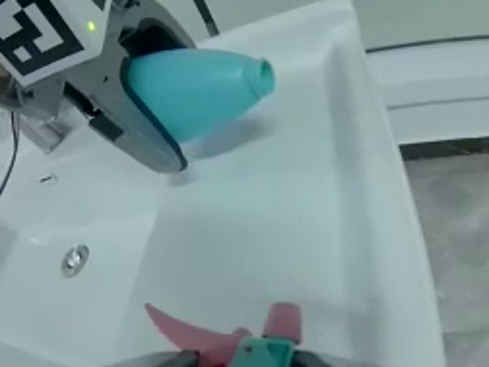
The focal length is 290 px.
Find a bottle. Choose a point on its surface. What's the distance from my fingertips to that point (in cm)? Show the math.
Where the fingertips would meet: at (224, 344), depth ≈ 10.7 cm
Bottle: at (195, 90), depth ≈ 18.9 cm
Forward = object depth - fingertip depth = 18.9 - 10.7 = 8.2 cm
Right of the fingertips ≈ -2.5 cm
Down from the fingertips ≈ -13.3 cm
Distance = sqrt(forward^2 + right^2 + down^2) = sqrt(8.2^2 + (-2.5)^2 + (-13.3)^2) = 15.8 cm
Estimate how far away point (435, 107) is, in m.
0.898
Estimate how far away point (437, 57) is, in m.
0.856
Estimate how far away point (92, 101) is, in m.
0.170
